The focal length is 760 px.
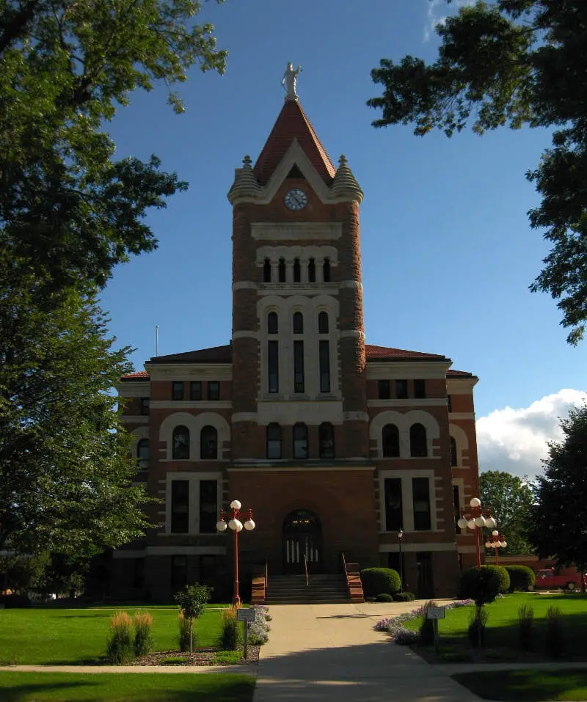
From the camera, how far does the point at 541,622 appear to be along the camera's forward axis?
75.8ft

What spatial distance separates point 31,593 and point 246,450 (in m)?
27.1

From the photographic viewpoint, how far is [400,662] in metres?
17.6

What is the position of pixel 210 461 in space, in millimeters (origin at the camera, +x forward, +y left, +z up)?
(42750, 4640, -6228)

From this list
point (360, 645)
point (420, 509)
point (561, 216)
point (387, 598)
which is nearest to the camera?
point (561, 216)

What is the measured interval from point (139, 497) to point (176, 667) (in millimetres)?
10290

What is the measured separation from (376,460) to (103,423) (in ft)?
69.2

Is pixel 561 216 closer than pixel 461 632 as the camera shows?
Yes

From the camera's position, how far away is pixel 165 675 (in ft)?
51.0

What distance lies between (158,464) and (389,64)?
1159 inches

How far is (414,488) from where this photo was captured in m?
42.8

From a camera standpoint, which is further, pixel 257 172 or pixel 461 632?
pixel 257 172

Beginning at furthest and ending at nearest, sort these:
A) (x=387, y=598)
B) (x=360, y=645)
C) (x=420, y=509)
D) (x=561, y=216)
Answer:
1. (x=420, y=509)
2. (x=387, y=598)
3. (x=360, y=645)
4. (x=561, y=216)

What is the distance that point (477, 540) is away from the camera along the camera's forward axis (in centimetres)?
3084

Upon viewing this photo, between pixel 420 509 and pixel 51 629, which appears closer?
pixel 51 629

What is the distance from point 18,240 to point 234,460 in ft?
85.9

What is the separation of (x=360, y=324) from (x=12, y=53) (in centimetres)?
2956

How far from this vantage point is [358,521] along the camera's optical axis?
4003 centimetres

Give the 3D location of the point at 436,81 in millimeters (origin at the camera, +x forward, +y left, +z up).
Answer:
(17641, -3327, 6263)

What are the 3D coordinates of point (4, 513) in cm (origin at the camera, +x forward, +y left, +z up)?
(2305, 877, -491)

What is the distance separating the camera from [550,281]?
2009 centimetres

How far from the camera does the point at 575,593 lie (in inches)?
1700

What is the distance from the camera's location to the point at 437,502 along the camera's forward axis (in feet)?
139
